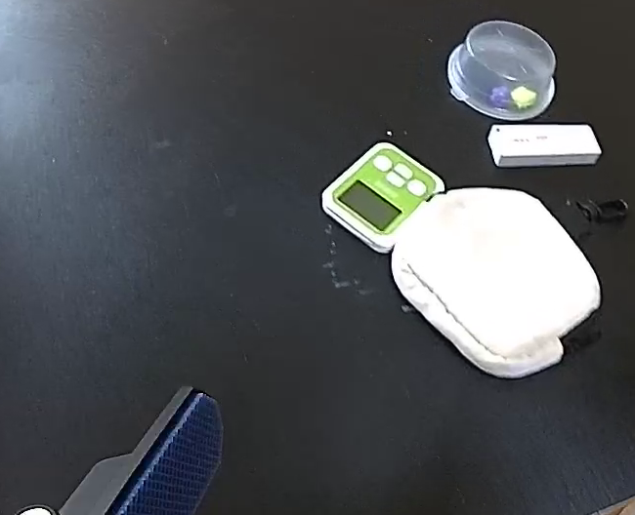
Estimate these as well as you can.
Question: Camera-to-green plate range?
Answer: I don't see the green plate anywhere in the frame.

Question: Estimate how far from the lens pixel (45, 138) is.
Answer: About 29 centimeters

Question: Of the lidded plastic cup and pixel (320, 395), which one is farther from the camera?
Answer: The lidded plastic cup

